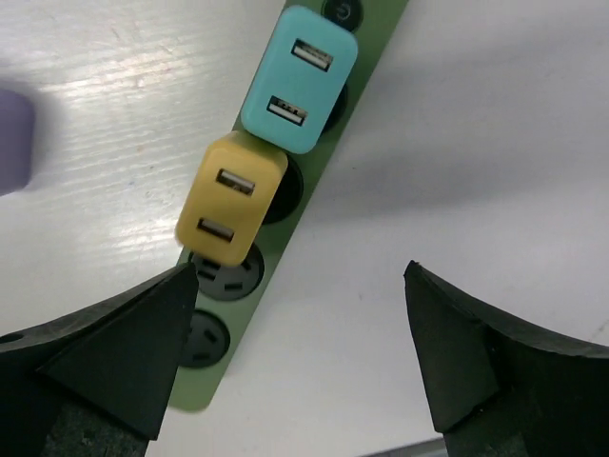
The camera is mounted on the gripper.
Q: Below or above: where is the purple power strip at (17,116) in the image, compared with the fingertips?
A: above
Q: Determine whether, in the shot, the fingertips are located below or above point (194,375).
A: above
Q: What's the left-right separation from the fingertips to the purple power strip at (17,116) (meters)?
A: left: 0.125 m
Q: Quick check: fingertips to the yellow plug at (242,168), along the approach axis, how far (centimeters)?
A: about 1.0 cm
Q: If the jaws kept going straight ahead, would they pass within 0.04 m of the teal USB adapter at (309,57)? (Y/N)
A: N
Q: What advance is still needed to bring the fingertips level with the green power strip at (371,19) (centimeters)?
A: about 8.3 cm
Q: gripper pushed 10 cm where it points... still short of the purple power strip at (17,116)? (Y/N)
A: N
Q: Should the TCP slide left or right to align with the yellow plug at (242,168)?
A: left
